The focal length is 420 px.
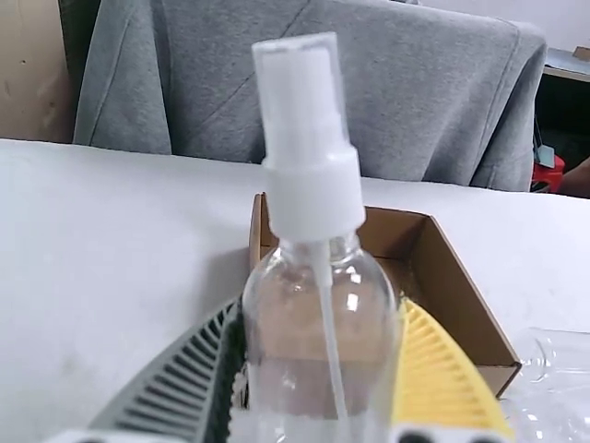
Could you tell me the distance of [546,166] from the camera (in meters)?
1.464

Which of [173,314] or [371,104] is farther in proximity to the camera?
[371,104]

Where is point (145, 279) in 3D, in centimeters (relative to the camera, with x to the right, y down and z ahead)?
(-11.5, 4.3, 31.5)

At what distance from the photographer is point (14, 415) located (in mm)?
218

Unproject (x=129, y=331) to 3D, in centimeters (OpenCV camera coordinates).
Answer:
(-11.0, 7.2, 27.5)

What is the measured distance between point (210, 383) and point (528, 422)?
0.260m

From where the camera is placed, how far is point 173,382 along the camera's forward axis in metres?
0.087

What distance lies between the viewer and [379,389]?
10.1cm

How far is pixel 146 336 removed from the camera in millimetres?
273

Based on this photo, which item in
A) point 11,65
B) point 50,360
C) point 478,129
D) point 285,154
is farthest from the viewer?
point 11,65

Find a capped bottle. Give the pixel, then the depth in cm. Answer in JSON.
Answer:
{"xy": [319, 305], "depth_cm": 9.6}

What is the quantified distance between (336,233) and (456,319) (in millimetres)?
247

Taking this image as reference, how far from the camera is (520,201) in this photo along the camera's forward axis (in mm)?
516

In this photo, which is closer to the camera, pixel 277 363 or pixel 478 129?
pixel 277 363

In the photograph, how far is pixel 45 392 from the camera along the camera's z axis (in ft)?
0.763

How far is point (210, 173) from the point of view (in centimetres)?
45.9

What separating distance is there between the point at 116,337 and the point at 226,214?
16.2cm

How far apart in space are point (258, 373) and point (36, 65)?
1265mm
